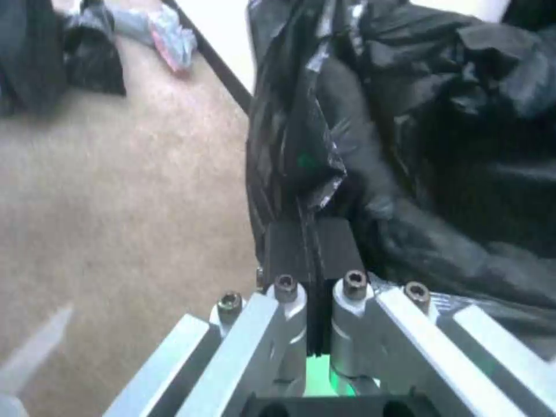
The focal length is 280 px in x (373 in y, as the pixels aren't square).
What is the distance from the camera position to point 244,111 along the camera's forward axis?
968mm

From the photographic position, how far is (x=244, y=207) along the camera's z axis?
679mm
